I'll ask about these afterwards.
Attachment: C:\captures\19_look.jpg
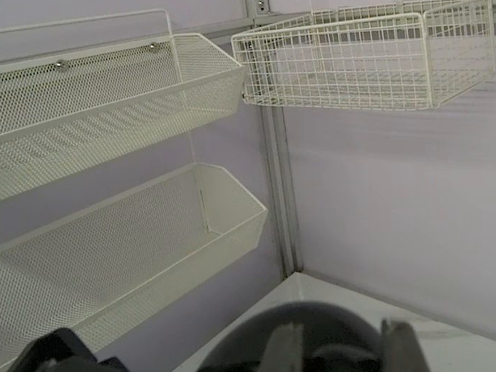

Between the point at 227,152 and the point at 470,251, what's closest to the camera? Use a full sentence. Between the point at 227,152 and the point at 470,251, the one that comes first in depth is the point at 470,251.
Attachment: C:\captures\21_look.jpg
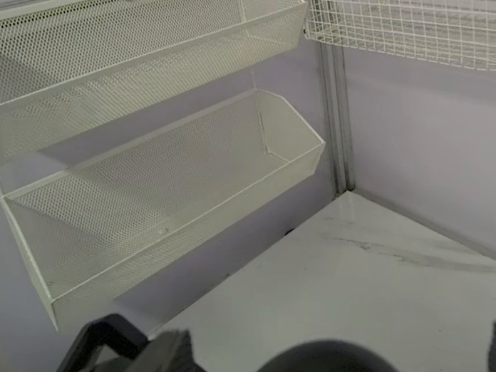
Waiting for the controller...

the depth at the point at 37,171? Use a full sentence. The distance between the camera and the point at 37,171 comes out to 57.5 cm.
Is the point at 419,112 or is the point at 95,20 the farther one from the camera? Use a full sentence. Between the point at 419,112 and the point at 95,20, the one lying at greater depth is the point at 419,112.
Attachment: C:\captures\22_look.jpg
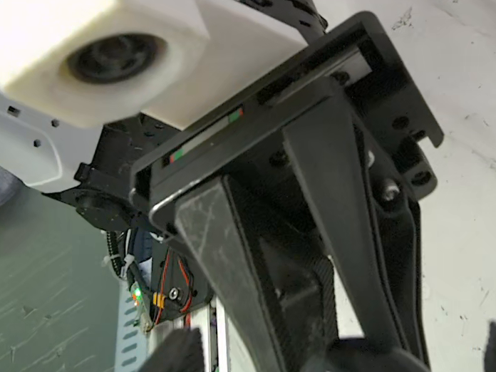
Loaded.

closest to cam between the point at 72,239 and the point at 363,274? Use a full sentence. Of the point at 72,239 and the point at 363,274, the camera is closer to the point at 363,274.
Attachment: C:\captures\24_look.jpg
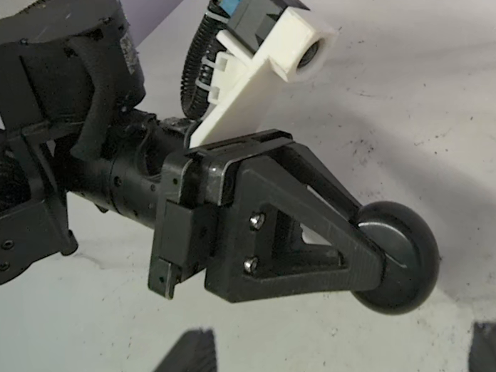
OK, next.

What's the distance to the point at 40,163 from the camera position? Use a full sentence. The point at 40,163 has a depth from the camera of 27.2 cm.
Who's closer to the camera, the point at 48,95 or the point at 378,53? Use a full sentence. The point at 48,95 and the point at 378,53 differ in depth, and the closer of them is the point at 48,95.
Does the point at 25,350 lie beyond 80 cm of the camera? no
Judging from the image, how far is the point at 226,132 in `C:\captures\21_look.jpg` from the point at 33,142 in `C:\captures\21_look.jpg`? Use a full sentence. The real-world distance between the point at 226,132 in `C:\captures\21_look.jpg` and the point at 33,142 in `C:\captures\21_look.jpg` is approximately 27.8 cm.
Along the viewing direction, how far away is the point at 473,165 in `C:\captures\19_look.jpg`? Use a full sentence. The estimated depth of the point at 473,165 in `C:\captures\19_look.jpg` from the camera is 56.8 cm.
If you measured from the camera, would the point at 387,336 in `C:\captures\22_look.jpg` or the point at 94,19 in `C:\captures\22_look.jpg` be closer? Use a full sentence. Between the point at 387,336 in `C:\captures\22_look.jpg` and the point at 94,19 in `C:\captures\22_look.jpg`, the one that comes first in depth is the point at 94,19 in `C:\captures\22_look.jpg`.
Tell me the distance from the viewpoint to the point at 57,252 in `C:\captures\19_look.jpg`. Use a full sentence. Measured from the camera, the point at 57,252 in `C:\captures\19_look.jpg` is 60.8 cm away.
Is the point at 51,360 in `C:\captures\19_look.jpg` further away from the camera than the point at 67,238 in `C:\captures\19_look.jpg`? no
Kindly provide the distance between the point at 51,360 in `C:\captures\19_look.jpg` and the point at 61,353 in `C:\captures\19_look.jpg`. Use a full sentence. Taking depth into account, the point at 51,360 in `C:\captures\19_look.jpg` and the point at 61,353 in `C:\captures\19_look.jpg` are 0.6 cm apart.
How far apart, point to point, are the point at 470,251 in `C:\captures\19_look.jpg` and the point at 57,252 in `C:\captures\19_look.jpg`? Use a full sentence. As the crow flies, the point at 470,251 in `C:\captures\19_look.jpg` to the point at 57,252 in `C:\captures\19_look.jpg` is 49.8 cm.
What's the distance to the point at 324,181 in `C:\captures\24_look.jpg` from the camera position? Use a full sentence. The point at 324,181 in `C:\captures\24_look.jpg` appears at a camera distance of 24.9 cm.
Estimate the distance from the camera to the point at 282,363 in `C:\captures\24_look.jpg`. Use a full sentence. The camera is separated from the point at 282,363 in `C:\captures\24_look.jpg` by 31.1 cm.
